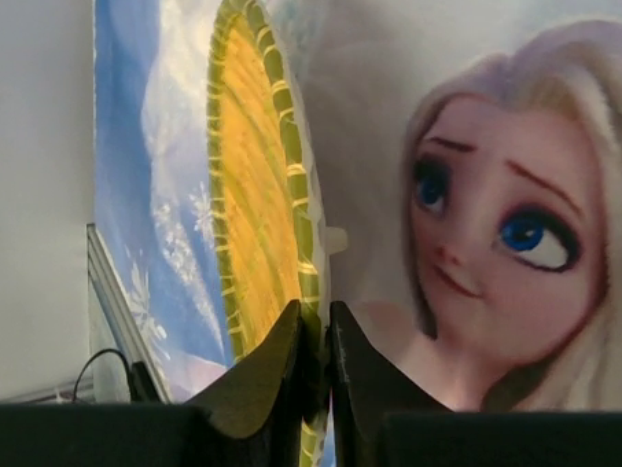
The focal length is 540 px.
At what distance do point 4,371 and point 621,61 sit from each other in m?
0.82

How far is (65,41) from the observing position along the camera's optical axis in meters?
0.54

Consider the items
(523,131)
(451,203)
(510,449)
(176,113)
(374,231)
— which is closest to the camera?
(510,449)

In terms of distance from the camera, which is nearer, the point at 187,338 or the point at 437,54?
the point at 437,54

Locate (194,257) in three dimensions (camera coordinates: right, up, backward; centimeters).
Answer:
(-7.5, -1.6, -35.0)

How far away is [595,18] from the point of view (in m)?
0.11

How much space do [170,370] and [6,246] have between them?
32.5 cm

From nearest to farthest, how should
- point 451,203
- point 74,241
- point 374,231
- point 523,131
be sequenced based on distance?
point 523,131 < point 451,203 < point 374,231 < point 74,241

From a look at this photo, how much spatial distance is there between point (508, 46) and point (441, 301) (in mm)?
73

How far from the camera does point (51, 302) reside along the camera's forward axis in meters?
0.71

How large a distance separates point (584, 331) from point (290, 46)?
0.496 feet

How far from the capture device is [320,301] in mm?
125

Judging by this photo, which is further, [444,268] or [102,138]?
[102,138]

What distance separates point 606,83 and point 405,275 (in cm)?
8.2

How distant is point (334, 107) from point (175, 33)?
0.17 meters

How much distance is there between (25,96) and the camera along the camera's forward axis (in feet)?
1.79

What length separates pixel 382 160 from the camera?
17.3 cm

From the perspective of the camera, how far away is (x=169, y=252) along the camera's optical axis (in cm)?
37.6

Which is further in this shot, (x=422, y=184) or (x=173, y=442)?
(x=422, y=184)

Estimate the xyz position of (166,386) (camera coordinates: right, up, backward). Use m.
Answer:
(-0.123, -0.131, -0.458)

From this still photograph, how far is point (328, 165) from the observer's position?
7.88 inches

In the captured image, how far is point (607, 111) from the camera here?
113mm

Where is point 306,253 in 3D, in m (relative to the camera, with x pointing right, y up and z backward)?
(-0.001, -0.005, -0.124)
